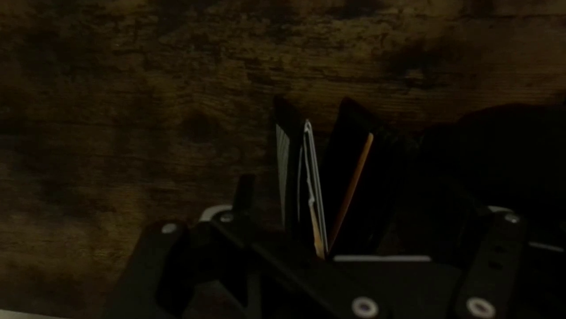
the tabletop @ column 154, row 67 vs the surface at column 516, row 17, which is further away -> the tabletop @ column 154, row 67
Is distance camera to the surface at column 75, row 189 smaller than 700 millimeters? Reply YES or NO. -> YES
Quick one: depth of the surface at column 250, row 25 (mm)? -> around 225 millimeters
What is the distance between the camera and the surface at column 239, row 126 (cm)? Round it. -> around 25 centimeters
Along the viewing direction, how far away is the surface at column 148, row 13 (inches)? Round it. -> around 9 inches
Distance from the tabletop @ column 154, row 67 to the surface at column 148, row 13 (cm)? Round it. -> around 4 centimeters
